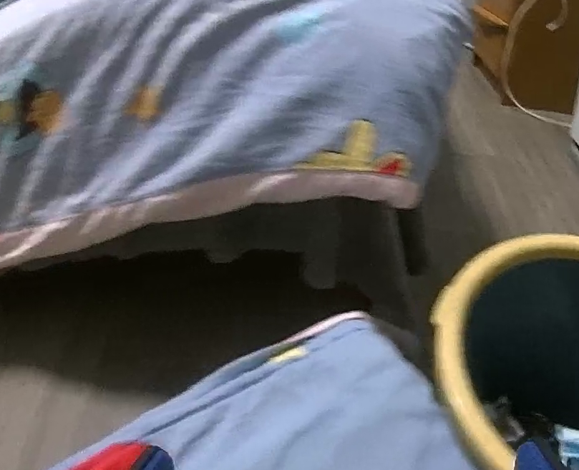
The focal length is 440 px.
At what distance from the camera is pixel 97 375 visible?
1.991 ft

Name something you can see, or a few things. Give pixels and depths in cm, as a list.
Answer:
- wooden cabinet (524, 27): 104.8 cm
- matching quilt (132, 89): 42.4 cm

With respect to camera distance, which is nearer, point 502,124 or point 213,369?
point 213,369

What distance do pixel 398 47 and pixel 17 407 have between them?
712 mm

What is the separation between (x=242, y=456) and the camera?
0.827 feet

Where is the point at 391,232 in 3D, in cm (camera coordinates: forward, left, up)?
(48.5, -11.4, 0.4)

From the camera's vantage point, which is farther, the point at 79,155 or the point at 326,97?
the point at 79,155

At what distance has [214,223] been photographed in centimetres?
50.5

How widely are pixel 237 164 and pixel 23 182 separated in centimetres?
32.7

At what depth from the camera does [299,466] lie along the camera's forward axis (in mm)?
243

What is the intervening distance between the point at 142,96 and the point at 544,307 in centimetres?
44.1

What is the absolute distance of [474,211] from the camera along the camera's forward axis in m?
0.81

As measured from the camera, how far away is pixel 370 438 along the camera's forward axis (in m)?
0.25

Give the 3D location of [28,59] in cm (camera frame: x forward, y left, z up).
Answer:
(44.7, 32.4, 23.3)

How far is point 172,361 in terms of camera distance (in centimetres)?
61.1

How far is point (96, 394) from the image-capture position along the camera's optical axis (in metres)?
0.58

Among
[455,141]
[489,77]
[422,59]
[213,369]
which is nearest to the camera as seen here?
[422,59]

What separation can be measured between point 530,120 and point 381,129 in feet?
3.58
